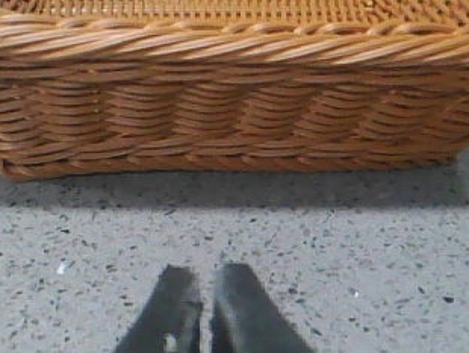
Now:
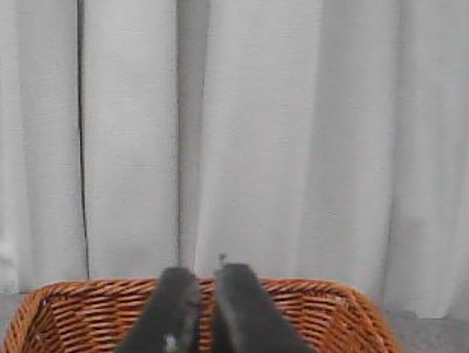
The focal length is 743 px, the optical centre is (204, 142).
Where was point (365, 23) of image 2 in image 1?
out of view
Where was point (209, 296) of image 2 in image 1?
on the gripper
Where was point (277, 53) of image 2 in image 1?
out of view
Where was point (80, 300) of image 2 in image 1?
out of view
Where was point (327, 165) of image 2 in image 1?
out of view
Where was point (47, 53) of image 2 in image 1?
out of view
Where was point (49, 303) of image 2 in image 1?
out of view
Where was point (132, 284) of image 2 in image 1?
out of view
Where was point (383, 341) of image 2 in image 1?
out of view
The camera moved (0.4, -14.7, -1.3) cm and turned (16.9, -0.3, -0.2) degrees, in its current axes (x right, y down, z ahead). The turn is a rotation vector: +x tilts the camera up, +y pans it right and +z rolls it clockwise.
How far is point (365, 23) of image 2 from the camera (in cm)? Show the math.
Match in image 1: out of view, so can't triangulate
Depth ≈ 61.3 cm
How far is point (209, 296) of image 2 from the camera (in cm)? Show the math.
Match in image 1: it moves with the camera, so can't triangulate
Depth ≈ 10.1 cm
